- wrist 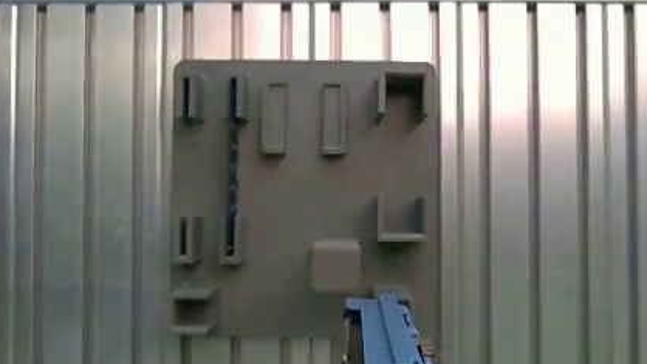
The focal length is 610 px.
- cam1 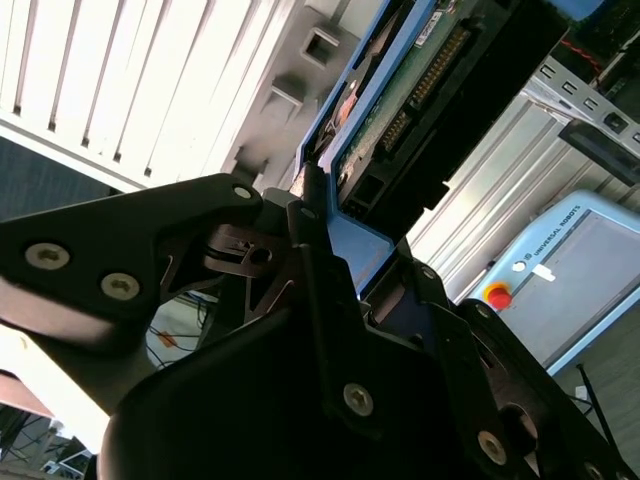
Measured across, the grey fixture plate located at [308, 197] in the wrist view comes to 21.1 centimeters.
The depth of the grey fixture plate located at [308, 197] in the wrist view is 47.8 centimeters.
